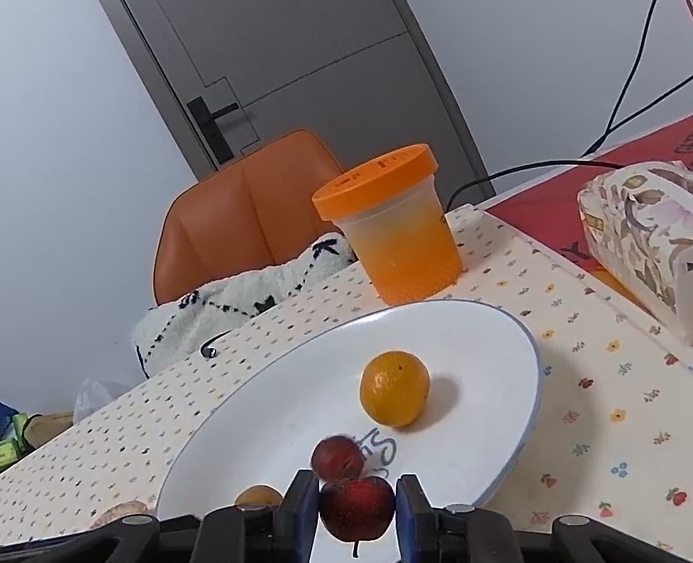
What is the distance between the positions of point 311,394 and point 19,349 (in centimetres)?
188.0

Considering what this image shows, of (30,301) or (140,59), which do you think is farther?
(30,301)

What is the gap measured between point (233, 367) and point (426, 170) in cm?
25.4

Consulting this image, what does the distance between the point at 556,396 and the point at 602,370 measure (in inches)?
1.08

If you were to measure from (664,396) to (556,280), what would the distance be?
0.464 feet

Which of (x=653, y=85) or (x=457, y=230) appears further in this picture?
(x=653, y=85)

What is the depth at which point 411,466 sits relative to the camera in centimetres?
24.2

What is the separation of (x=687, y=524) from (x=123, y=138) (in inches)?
72.08

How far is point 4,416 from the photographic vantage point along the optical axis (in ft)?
5.594

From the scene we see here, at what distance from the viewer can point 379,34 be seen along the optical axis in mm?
1684

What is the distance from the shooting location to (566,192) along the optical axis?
49.4cm

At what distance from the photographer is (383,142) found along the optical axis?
1783mm

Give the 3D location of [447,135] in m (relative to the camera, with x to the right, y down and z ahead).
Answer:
(0.353, -0.523, 1.811)

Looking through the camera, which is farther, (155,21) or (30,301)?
(30,301)

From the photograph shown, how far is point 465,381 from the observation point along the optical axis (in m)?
0.269

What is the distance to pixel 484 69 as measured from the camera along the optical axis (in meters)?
1.429

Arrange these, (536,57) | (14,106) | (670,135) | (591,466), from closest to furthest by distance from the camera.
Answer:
1. (591,466)
2. (670,135)
3. (536,57)
4. (14,106)

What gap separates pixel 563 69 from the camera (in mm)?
1058

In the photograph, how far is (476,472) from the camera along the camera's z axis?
210 mm

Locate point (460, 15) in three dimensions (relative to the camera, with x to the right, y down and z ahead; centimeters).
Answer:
(31.8, -77.7, 137.0)

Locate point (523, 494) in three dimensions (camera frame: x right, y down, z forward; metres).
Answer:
(0.074, 0.088, 0.200)

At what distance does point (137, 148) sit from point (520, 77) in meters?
1.215

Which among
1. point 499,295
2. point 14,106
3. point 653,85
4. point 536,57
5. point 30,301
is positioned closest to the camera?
point 499,295
